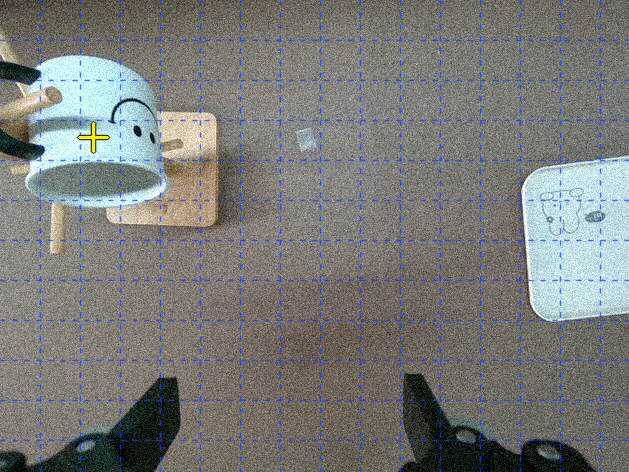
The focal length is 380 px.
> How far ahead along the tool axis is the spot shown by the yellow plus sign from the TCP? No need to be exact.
0.10 meters
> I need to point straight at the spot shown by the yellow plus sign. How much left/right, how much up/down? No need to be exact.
Left 0.14 meters, up 0.12 meters
